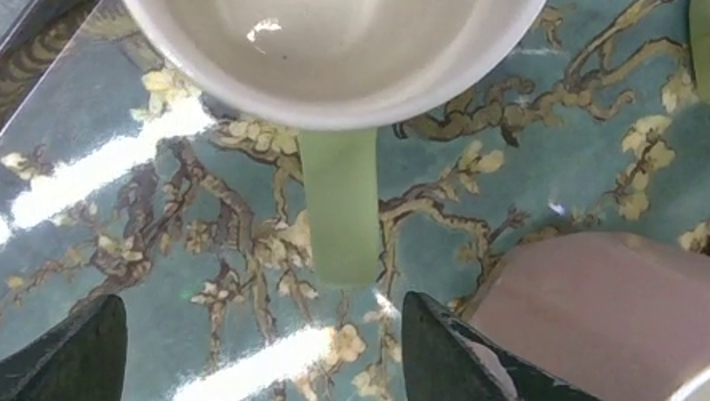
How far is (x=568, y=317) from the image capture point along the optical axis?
0.172 m

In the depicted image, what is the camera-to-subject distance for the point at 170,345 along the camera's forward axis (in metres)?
0.224

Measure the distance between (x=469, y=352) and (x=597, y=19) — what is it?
0.159 metres

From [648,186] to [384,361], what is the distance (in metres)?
0.107

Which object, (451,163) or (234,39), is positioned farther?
(451,163)

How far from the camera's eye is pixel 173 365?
0.226 metres

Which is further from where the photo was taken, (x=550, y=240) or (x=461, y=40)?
(x=550, y=240)

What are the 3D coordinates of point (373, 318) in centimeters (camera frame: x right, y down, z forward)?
(0.6, 4.0, 23.5)

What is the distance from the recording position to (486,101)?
231 mm

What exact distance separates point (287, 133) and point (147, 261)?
61mm

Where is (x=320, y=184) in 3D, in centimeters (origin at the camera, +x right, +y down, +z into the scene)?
(-0.7, -0.3, 13.9)

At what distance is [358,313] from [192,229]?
6.3 cm

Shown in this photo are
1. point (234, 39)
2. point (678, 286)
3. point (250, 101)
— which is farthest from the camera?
point (234, 39)

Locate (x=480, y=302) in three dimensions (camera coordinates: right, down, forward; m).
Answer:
(0.038, 0.032, 0.220)

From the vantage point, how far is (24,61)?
0.644ft

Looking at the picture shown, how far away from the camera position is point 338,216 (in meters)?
0.141

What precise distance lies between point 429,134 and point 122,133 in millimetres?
98

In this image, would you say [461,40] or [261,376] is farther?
[261,376]

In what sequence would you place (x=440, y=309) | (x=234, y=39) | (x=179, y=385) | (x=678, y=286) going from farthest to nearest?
(x=179, y=385), (x=234, y=39), (x=678, y=286), (x=440, y=309)

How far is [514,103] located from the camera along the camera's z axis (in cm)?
23.3

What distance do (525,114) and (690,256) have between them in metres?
0.072

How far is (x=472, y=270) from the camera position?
239 millimetres

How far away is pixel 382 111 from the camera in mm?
122
